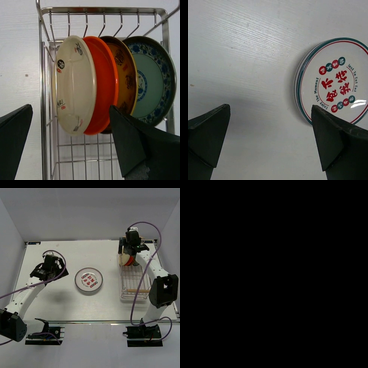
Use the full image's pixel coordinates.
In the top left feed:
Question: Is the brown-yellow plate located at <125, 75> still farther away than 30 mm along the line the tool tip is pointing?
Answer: yes

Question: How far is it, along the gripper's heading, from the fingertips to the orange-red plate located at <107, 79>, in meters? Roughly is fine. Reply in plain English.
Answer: Counting only the direction the gripper points, the orange-red plate located at <107, 79> is ahead of the jaw tips by 0.05 m.

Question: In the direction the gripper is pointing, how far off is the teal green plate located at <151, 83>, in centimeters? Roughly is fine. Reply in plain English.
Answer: To be level with the teal green plate located at <151, 83>, the gripper must still advance 7 cm.

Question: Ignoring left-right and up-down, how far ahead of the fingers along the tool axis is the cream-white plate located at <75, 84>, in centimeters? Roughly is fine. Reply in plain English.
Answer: The axial distance from the jaws to the cream-white plate located at <75, 84> is 7 cm.

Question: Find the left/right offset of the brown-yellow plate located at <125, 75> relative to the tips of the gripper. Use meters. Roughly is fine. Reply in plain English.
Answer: Taken left-right from the claw, the brown-yellow plate located at <125, 75> is located 0.07 m right.

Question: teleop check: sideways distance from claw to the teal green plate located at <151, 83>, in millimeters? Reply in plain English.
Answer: The lateral shift required before the jaws line up with the teal green plate located at <151, 83> is 117 mm right.

